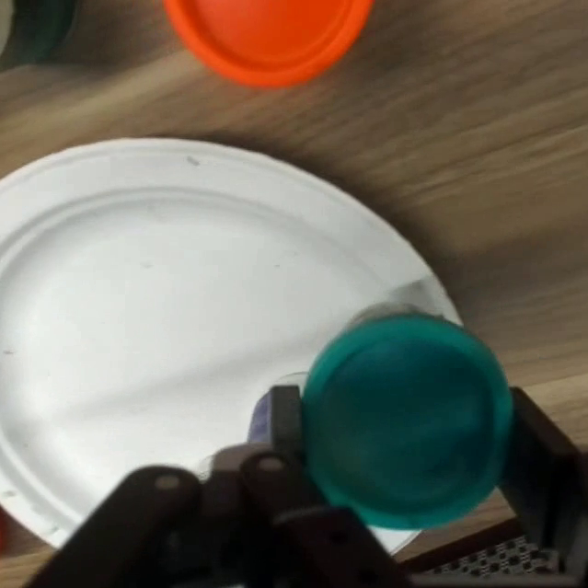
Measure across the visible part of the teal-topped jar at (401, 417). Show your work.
Real span ≈ 5.2 cm
Endpoints: (328, 344), (484, 500)
Apparent span = sqrt((484 - 328)^2 + (500 - 344)^2) = 221 px
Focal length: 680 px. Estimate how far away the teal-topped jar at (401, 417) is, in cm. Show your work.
Distance from the camera = focal length * real span / apparent span = 680 * 5.2 / 221 = 16.0 cm
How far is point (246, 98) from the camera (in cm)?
22.4
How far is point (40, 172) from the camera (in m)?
0.222
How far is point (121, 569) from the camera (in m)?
0.095
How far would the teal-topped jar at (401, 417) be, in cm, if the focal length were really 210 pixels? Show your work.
Distance from the camera = focal length * real span / apparent span = 210 * 5.2 / 221 = 4.9 cm
